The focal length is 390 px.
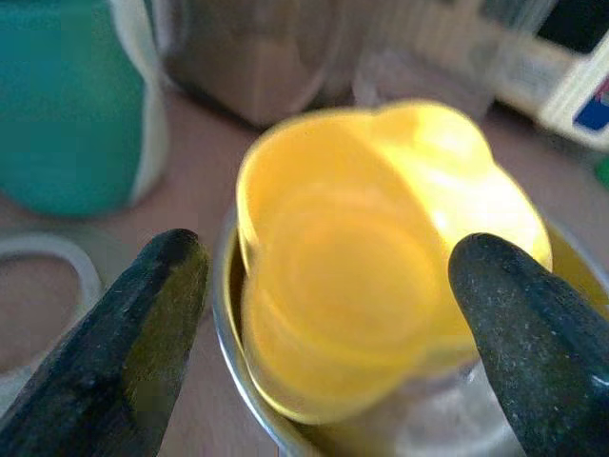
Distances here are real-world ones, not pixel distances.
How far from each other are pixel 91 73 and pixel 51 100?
0.65 inches

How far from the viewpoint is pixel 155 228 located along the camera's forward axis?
17.7 centimetres

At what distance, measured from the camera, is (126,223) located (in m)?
0.178

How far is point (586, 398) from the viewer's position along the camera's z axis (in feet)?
0.189

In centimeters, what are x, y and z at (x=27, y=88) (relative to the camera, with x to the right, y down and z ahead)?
(-8.9, -4.5, 12.1)

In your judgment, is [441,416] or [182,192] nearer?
[441,416]

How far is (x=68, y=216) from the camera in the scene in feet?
0.576

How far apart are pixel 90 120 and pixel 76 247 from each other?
0.199 feet

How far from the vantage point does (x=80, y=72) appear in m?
0.120

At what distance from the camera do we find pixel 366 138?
0.167 metres

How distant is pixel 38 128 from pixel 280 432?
5.11 inches

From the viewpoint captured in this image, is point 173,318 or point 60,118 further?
point 60,118

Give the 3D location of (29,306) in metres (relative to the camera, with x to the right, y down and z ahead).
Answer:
(-0.108, 0.030, 0.149)

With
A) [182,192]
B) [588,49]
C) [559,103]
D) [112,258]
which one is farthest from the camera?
[559,103]

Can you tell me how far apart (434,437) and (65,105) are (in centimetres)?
17.0

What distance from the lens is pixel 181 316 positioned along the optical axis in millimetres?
79

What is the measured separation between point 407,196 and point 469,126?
0.129 ft

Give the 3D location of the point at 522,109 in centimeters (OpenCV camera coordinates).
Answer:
(15.0, -8.3, 26.3)

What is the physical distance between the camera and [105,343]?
0.059 metres

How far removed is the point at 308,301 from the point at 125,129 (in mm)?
95

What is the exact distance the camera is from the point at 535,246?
0.437ft

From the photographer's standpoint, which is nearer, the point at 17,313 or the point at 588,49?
the point at 17,313

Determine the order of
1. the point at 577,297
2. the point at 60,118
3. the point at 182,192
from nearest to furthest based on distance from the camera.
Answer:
the point at 577,297 → the point at 60,118 → the point at 182,192
